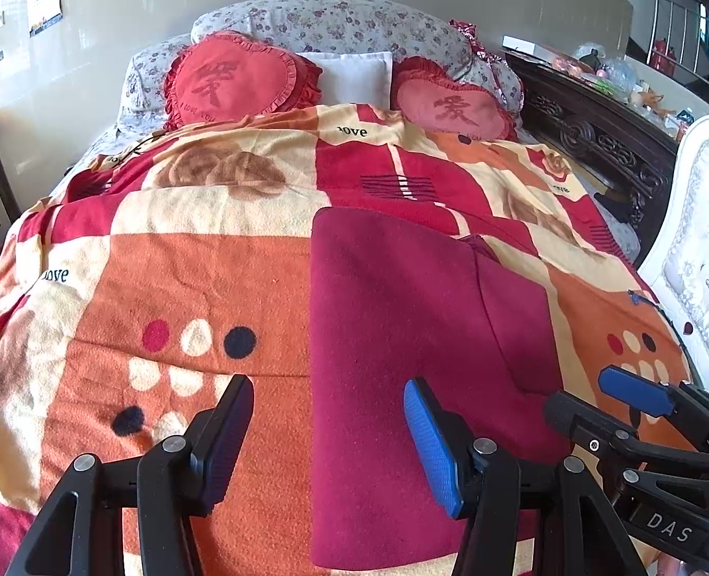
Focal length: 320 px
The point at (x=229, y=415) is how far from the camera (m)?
0.088 metres

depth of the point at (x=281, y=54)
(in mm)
583 millimetres

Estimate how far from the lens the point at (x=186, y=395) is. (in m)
0.214 metres

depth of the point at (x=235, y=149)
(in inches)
16.2 inches

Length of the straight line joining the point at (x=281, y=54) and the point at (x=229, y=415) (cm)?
77.1 centimetres

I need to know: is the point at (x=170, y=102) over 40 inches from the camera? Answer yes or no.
no

